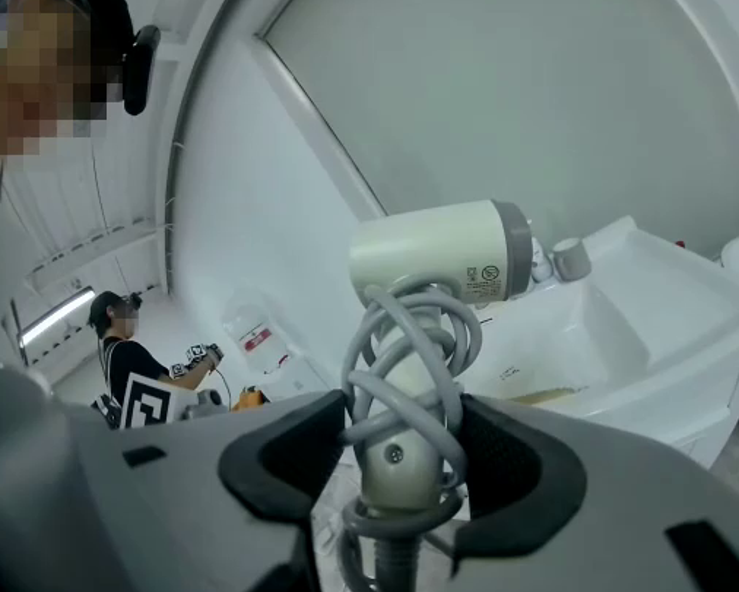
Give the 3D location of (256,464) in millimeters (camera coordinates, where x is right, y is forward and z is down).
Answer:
(-28, 44, 40)

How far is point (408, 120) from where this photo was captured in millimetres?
668

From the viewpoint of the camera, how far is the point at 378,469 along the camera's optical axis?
0.072 meters

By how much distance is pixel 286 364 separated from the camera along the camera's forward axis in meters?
1.416

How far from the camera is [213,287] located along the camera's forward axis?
71.93 inches

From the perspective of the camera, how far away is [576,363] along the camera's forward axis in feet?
1.160

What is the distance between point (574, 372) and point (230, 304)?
168.4 cm

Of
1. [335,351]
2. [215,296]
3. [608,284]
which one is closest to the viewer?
[608,284]

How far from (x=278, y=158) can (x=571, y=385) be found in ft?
4.126

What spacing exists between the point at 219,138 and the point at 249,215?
1.750 ft

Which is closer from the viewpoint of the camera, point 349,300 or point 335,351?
point 349,300

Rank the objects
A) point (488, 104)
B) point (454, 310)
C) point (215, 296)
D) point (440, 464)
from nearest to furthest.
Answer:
point (440, 464) → point (454, 310) → point (488, 104) → point (215, 296)

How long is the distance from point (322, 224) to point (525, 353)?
85.5 centimetres

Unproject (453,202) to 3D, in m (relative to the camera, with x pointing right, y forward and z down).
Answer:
(0.296, 0.718, -0.340)

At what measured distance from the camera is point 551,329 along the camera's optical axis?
469 mm

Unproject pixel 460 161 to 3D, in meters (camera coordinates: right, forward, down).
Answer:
(0.302, 0.643, -0.467)

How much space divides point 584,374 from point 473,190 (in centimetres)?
64.7

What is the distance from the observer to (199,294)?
2.174 meters

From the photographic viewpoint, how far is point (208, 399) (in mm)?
202

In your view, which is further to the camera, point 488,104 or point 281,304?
point 281,304

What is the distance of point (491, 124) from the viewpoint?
538 mm

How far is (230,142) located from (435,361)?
1.484 m

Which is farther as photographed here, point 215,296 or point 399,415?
point 215,296
